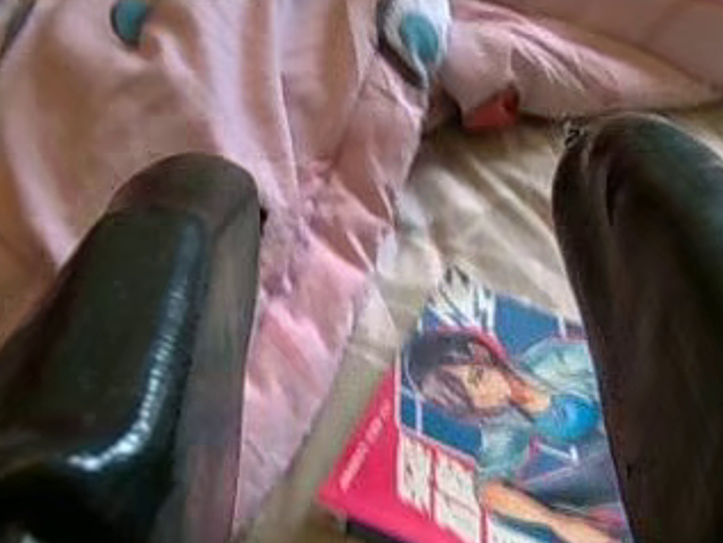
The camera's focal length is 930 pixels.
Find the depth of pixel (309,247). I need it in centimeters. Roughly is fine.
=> ~46 cm
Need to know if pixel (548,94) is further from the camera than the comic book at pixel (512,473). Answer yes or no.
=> Yes
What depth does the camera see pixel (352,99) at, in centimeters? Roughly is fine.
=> ~49 cm
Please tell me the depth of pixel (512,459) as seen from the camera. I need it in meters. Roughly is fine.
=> ~0.40 m
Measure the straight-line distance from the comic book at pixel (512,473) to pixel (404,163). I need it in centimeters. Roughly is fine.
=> ~18 cm
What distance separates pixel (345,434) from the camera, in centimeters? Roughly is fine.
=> ~42 cm
